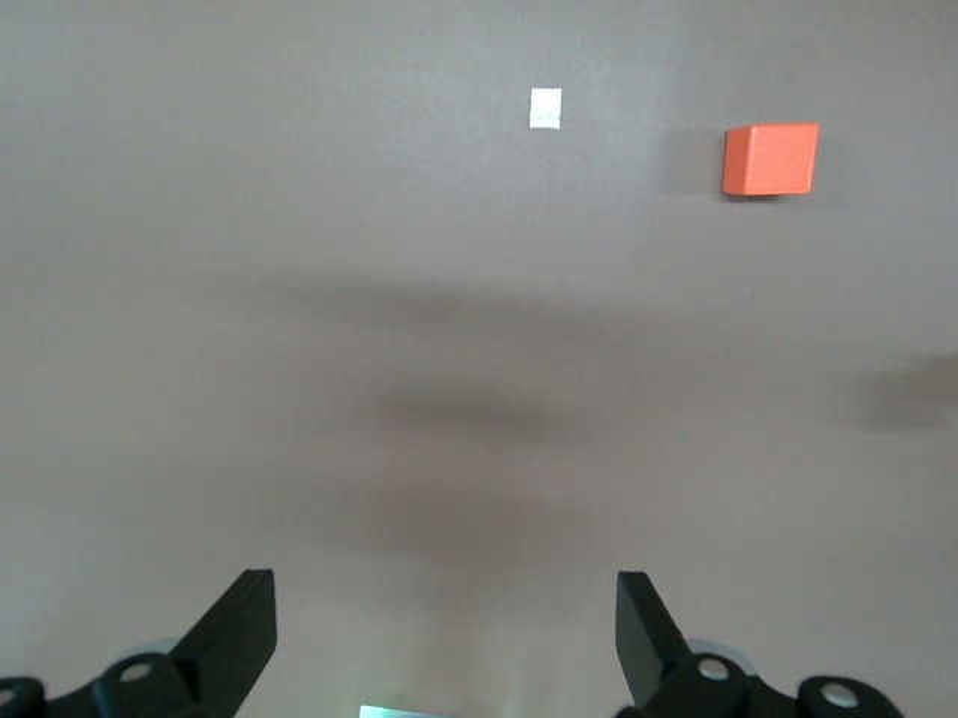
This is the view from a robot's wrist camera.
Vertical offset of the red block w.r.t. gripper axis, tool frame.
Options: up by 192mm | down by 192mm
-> up by 192mm
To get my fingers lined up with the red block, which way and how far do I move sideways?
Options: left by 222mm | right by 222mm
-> right by 222mm
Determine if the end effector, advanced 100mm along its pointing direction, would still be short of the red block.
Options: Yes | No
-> Yes
